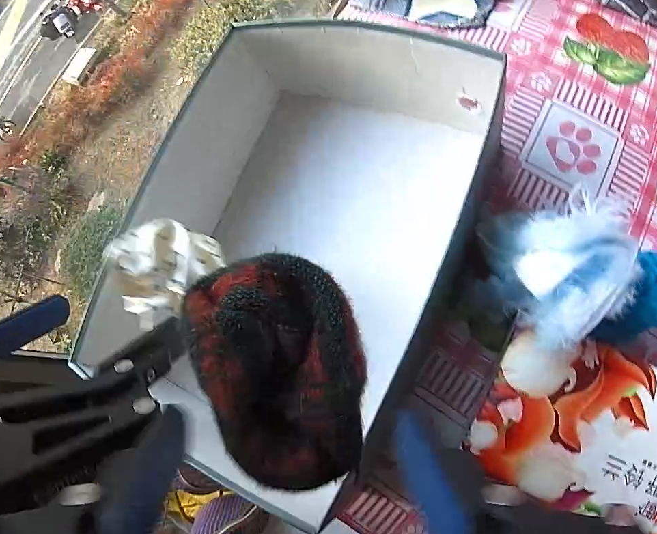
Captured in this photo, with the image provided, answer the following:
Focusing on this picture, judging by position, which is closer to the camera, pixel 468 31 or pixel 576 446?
pixel 576 446

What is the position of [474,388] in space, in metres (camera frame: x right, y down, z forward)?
(0.100, 0.080, 0.265)

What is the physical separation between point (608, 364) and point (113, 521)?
22.8 cm

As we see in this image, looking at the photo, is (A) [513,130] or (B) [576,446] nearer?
(B) [576,446]

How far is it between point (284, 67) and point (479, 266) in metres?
0.220

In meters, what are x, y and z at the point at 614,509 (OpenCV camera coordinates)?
(0.160, 0.124, 0.161)

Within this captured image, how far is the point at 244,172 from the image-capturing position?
0.359 m

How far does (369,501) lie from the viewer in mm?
258

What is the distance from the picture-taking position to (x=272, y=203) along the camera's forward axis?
343 millimetres

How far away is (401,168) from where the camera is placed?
315 mm

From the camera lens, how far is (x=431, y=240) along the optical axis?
29.6cm

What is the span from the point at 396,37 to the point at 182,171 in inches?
6.98

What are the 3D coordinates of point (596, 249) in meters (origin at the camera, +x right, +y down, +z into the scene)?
(0.117, -0.010, 0.157)

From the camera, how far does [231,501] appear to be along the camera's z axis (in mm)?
684

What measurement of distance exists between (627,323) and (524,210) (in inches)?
4.72

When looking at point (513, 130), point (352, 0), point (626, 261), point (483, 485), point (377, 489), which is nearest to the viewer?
point (483, 485)

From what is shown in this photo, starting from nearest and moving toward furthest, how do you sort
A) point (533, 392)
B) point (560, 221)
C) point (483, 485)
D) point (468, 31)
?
point (483, 485) → point (560, 221) → point (533, 392) → point (468, 31)

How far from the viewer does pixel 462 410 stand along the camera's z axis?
264mm

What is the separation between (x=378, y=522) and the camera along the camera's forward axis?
0.246 meters

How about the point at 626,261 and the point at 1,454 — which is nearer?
the point at 1,454

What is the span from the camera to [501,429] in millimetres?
194

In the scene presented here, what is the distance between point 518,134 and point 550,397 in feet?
0.664

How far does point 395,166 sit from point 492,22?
0.182 m
